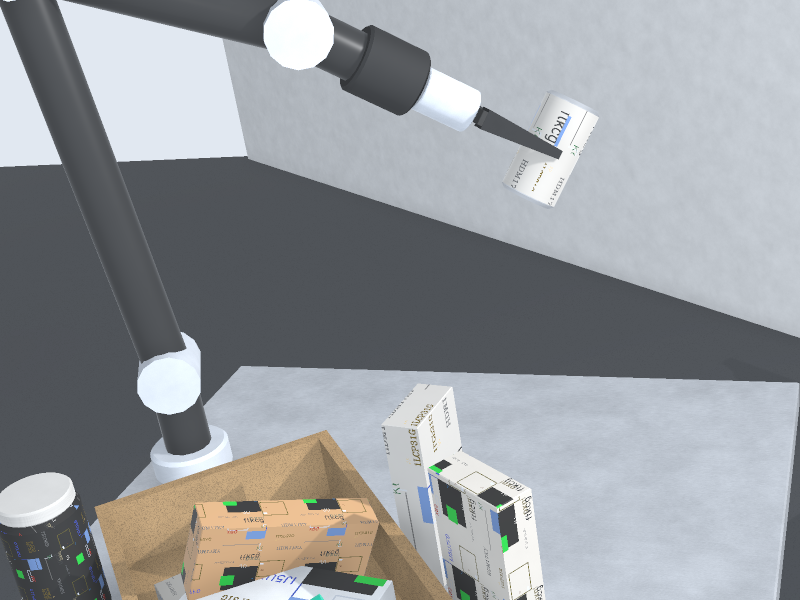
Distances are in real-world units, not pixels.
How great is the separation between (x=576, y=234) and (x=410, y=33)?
3.411ft

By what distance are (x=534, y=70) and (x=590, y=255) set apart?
2.157 feet

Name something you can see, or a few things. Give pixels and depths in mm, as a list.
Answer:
- can [560,132]: 1318 mm

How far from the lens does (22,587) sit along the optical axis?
115.1 cm

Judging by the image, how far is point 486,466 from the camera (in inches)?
40.40

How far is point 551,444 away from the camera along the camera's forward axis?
1.360 meters

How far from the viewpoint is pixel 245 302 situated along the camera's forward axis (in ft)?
14.179

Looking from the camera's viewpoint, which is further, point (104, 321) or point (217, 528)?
point (104, 321)

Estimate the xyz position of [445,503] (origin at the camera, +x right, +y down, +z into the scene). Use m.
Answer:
(0.040, 0.177, 1.035)

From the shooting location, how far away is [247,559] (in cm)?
108.1

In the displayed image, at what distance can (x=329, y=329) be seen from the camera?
3.994 meters

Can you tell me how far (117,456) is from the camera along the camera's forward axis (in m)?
3.420

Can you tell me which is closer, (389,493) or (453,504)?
(453,504)

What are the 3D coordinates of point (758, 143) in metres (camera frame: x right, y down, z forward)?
(0.999, -0.436, 3.308)

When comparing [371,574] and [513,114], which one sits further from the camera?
[513,114]

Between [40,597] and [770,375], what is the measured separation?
8.291 feet

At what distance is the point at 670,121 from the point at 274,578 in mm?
2741

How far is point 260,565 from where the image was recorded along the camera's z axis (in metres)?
1.090
